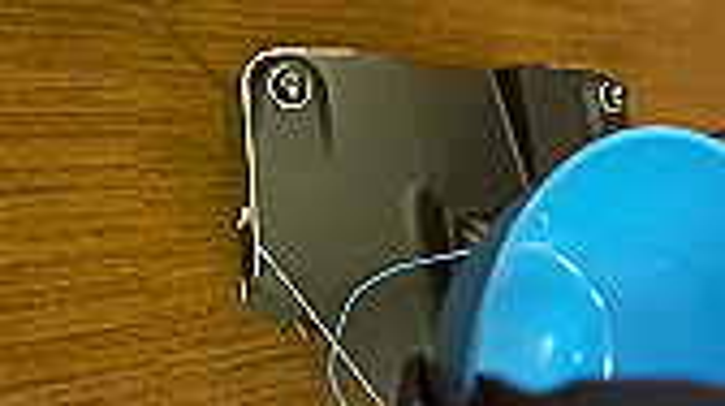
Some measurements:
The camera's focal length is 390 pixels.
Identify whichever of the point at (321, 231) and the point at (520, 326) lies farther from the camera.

the point at (321, 231)

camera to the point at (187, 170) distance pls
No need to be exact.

71cm

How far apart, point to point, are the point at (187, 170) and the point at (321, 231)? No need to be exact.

38cm

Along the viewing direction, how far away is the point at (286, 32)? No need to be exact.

77cm

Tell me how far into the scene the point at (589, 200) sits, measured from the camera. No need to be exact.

16cm

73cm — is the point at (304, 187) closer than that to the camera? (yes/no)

yes

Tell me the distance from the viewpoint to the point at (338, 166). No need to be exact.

48cm

